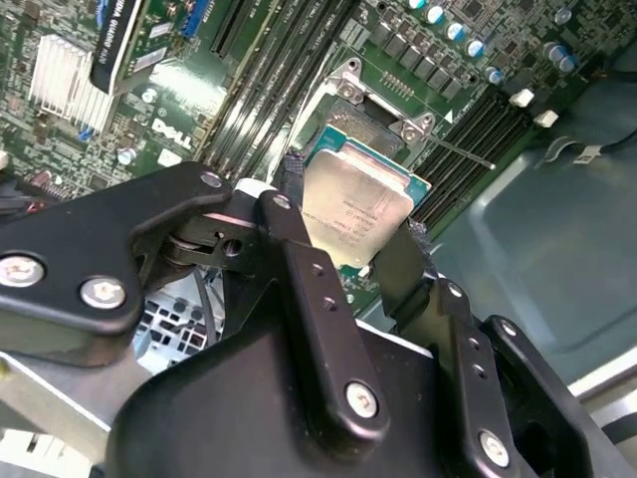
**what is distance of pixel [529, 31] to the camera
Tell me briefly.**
Maybe 21.0 centimetres.

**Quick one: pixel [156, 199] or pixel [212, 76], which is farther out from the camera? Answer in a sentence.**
I think pixel [212, 76].

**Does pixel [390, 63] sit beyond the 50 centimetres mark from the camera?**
no

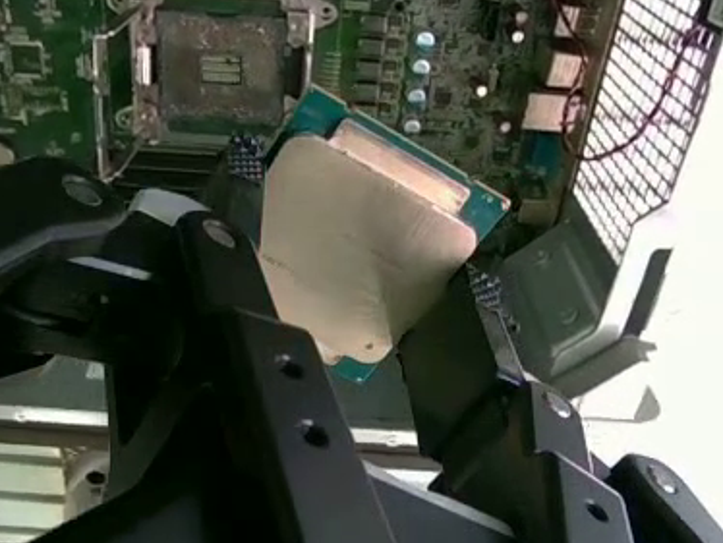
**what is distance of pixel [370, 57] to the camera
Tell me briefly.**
Maybe 35.5 centimetres.

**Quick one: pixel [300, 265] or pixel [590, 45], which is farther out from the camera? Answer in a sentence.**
I think pixel [590, 45].

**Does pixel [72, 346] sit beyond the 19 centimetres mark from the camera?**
no

